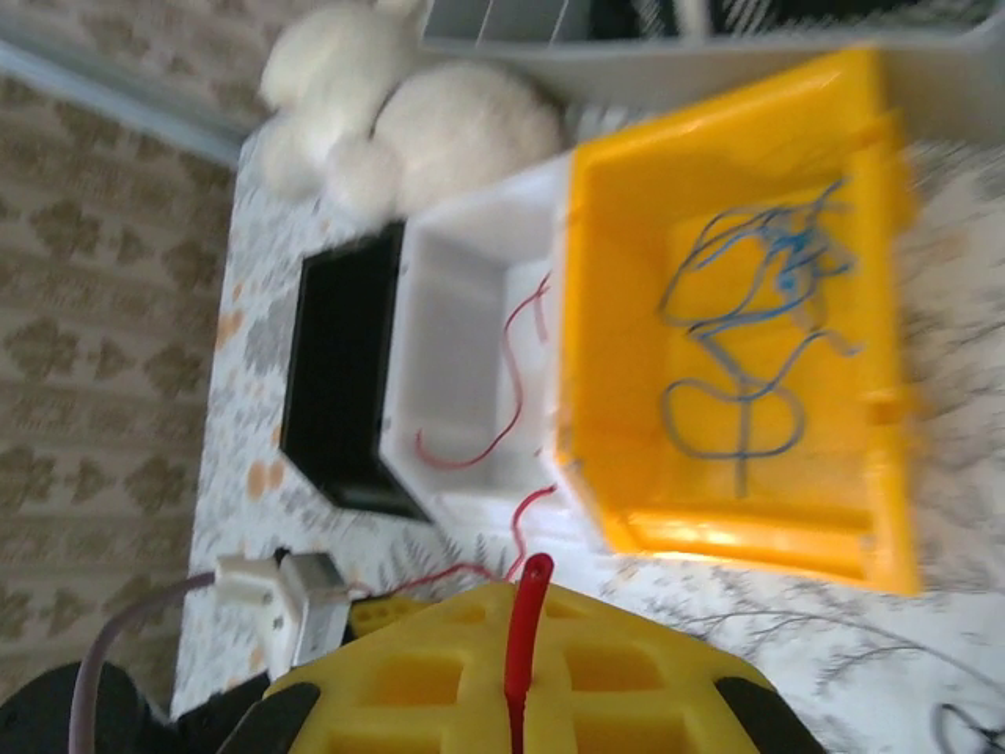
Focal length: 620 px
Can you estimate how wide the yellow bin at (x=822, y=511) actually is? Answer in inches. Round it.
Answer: about 5 inches
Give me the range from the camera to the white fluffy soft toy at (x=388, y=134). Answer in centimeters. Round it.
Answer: about 34 centimeters
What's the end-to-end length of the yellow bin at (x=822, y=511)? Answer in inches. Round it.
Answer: about 7 inches
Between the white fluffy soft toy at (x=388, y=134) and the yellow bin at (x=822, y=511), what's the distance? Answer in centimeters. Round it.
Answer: about 29 centimeters
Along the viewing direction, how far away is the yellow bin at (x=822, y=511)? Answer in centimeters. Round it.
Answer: about 25 centimeters
